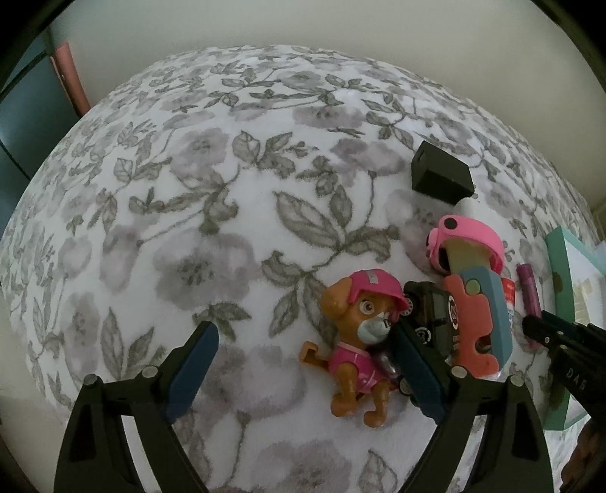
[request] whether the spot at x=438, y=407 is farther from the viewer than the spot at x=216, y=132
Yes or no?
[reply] No.
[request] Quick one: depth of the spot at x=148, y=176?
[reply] Approximately 6.9 inches.
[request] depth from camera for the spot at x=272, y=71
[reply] Approximately 10.5 inches.
